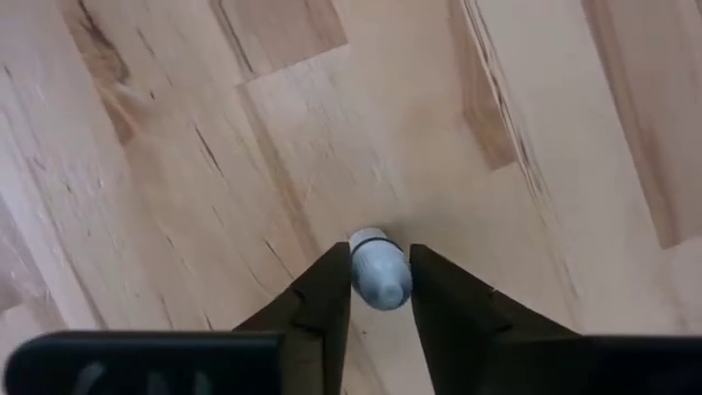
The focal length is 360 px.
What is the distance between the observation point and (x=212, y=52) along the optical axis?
0.407 feet

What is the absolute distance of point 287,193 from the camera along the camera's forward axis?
129mm

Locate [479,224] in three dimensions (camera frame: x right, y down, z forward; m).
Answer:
(0.048, 0.009, 0.136)

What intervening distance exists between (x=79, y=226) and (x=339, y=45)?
11.3cm

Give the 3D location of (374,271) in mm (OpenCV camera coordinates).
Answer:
(6, 19, 95)

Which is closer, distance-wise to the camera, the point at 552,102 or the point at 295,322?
the point at 295,322

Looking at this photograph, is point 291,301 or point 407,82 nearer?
point 291,301

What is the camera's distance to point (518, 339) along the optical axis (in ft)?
0.176

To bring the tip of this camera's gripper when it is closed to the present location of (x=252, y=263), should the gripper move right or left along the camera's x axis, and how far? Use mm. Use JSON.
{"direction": "left", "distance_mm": 47}

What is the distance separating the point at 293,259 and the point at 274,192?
0.026m

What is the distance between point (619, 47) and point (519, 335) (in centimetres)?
13.5

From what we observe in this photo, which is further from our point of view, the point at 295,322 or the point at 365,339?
the point at 365,339

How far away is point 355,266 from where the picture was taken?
10.2 cm

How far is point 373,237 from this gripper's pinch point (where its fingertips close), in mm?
11

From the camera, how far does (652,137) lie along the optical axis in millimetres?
138

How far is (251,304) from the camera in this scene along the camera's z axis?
0.430 feet

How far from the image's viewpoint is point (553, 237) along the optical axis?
13.8 centimetres

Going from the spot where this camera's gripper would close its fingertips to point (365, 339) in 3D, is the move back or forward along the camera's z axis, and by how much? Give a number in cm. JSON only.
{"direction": "forward", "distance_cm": 2.6}

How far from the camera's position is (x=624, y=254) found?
141 mm

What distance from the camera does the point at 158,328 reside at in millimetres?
129

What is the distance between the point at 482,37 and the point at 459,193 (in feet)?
0.191

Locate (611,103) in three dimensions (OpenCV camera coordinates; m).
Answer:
(0.100, -0.037, 0.136)

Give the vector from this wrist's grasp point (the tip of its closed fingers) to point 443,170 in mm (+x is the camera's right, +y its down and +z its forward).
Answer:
(24, -30, 23)

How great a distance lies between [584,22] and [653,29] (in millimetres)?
28
